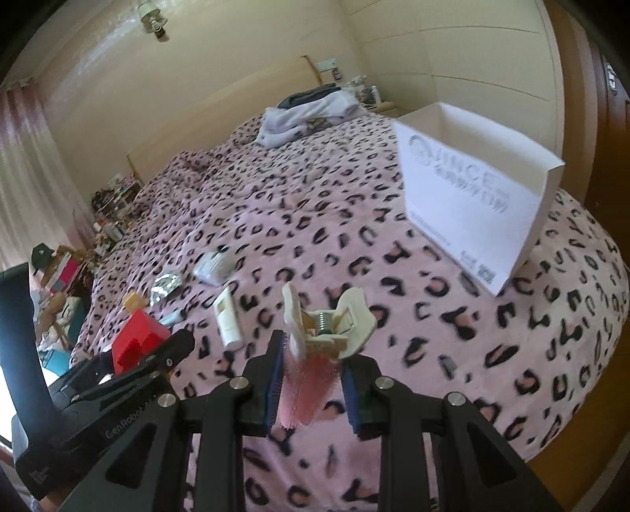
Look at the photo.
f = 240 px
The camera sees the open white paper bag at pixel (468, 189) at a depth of 7.9 in.
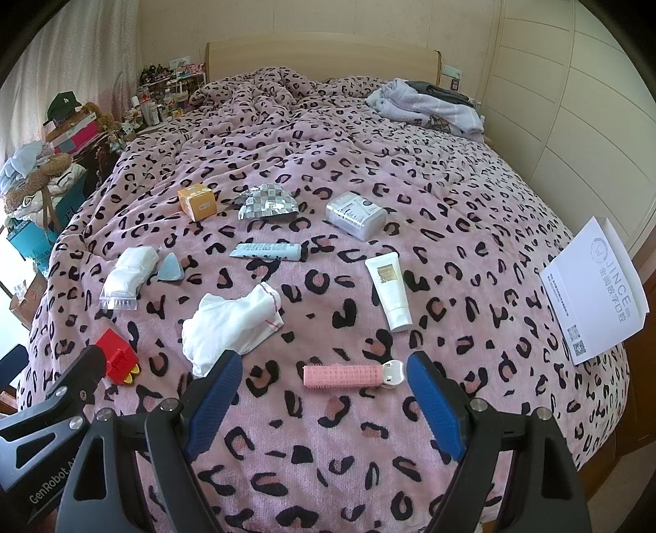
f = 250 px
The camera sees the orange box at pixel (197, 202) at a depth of 14.6 in.
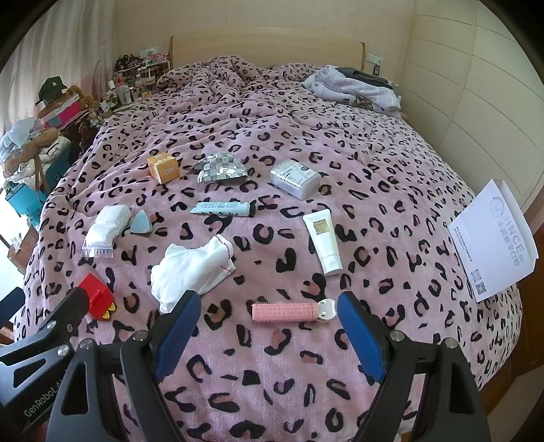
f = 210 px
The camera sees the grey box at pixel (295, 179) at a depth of 14.5 in.
